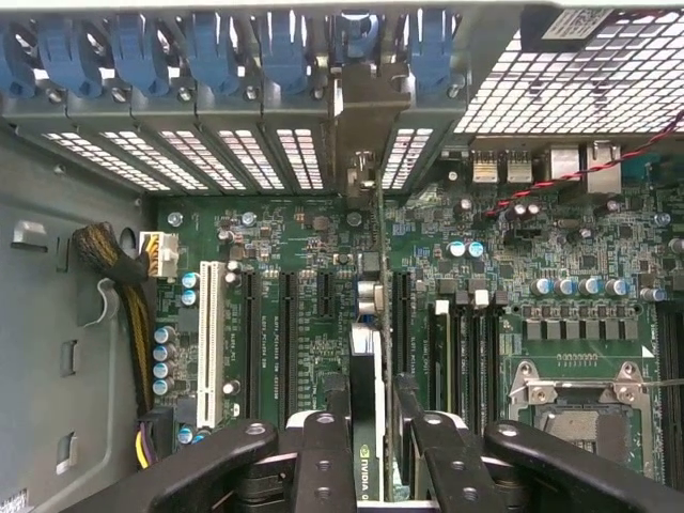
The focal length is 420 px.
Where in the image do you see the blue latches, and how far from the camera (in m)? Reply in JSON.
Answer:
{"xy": [215, 55], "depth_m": 0.112}

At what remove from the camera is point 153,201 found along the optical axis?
0.23 m

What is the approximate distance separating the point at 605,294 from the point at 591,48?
14.6 centimetres

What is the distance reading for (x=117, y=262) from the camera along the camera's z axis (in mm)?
168

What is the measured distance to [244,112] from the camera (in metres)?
0.13

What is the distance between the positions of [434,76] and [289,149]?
0.204 ft

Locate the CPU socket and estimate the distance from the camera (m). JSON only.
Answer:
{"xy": [577, 397], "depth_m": 0.222}

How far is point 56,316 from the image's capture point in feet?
0.54

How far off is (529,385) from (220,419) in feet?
0.54

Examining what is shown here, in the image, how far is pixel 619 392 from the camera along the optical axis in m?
0.22

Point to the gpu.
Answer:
[366, 358]

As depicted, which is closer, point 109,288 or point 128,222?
point 109,288

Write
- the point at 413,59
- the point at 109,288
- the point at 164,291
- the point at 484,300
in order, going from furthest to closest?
the point at 164,291 → the point at 484,300 → the point at 109,288 → the point at 413,59

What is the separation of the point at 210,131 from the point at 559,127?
15.3cm

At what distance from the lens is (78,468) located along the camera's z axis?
0.581ft

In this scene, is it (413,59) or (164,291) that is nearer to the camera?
(413,59)

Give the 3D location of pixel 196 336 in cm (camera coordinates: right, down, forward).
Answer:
(-7.8, 4.0, 22.8)

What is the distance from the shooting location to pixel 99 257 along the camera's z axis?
0.540 feet

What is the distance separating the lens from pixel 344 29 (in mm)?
114

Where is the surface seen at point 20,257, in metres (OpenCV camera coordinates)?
(-0.112, -0.002, 0.146)
